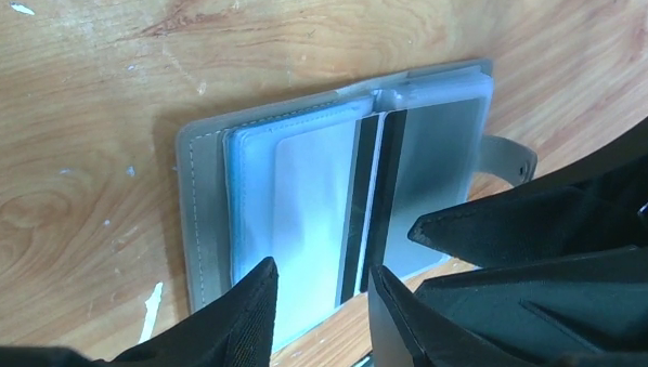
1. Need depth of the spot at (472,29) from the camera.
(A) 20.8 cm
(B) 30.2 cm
(A)
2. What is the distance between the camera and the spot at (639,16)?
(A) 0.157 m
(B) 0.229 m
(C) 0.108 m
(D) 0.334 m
(D)
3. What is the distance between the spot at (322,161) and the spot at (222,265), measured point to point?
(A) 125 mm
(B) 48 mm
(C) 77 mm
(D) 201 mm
(B)
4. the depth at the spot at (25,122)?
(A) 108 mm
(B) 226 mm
(A)
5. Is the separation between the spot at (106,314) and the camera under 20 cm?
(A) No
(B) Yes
(B)
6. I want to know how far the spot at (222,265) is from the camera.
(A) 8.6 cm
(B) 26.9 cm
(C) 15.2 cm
(C)
